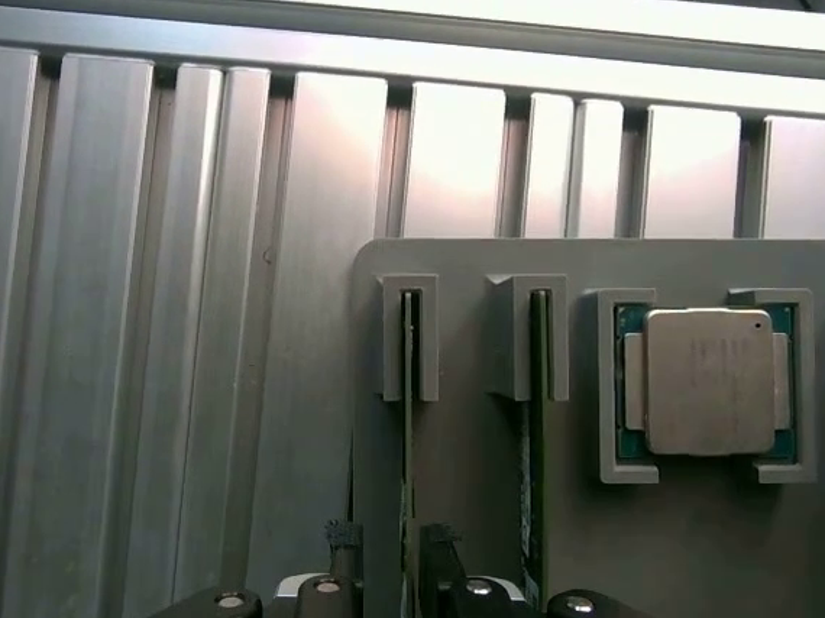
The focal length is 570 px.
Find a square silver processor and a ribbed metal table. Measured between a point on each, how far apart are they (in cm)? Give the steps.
Square silver processor: at (705, 379), depth ~ 16.6 cm
Ribbed metal table: at (119, 335), depth ~ 18.5 cm
Gap across the image ~ 18.0 cm
Depth gap = 18.5 - 16.6 = 1.9 cm
Distance = sqrt(gap across the image**2 + depth gap**2) = sqrt(18.0**2 + 1.9**2) = 18.1 cm
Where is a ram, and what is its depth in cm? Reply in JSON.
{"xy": [408, 408], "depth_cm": 15.7}
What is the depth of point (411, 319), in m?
0.16
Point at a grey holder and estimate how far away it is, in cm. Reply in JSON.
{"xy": [481, 468], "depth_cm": 17.8}
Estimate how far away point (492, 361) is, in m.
0.18
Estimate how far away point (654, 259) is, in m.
0.18
